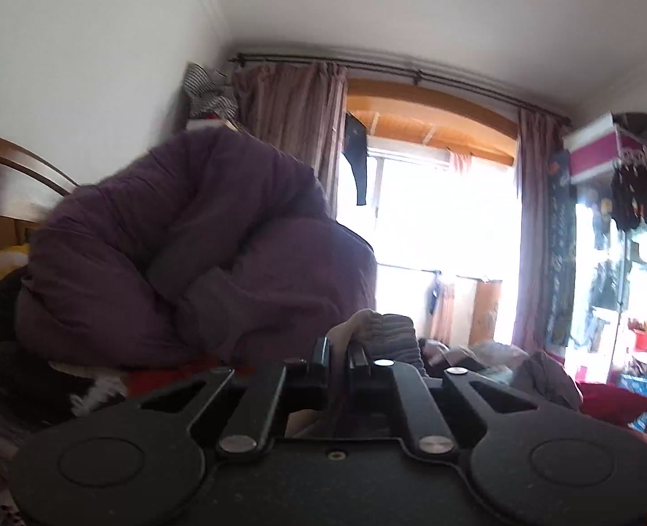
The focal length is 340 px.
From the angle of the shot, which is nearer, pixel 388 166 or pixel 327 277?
pixel 327 277

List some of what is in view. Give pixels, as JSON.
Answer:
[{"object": "window", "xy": [439, 229]}]

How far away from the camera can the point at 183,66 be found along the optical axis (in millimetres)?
1766

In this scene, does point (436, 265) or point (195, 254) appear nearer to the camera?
point (195, 254)

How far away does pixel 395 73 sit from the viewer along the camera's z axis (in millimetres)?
2320

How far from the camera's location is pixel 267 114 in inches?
89.16

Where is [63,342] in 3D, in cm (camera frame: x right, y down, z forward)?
(-45.7, 13.6, 44.3)

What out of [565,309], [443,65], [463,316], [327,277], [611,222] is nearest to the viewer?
[327,277]

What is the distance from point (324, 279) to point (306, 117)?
193.5cm

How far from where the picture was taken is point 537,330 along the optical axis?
2.031 meters

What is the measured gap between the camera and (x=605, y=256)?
152.9 centimetres

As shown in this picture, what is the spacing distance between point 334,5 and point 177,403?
2476mm

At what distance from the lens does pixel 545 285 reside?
2.047 metres

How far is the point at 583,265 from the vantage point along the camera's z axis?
1.714 m

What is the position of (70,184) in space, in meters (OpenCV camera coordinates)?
(-1.096, -0.342, 1.111)

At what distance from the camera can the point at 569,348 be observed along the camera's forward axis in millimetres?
1693

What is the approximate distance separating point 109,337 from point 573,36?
278.4 centimetres

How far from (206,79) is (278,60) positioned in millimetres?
689
